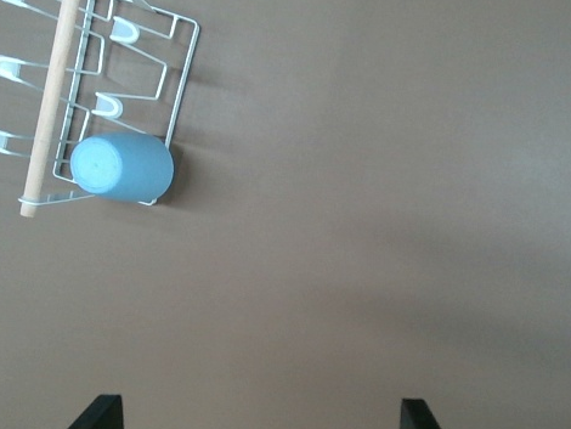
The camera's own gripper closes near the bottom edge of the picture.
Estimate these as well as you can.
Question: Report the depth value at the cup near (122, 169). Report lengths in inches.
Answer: Approx. 17.4 in.

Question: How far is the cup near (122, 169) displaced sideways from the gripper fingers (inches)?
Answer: 5.9 in to the left.

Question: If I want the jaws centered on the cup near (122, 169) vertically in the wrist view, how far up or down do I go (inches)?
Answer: 4.3 in up.

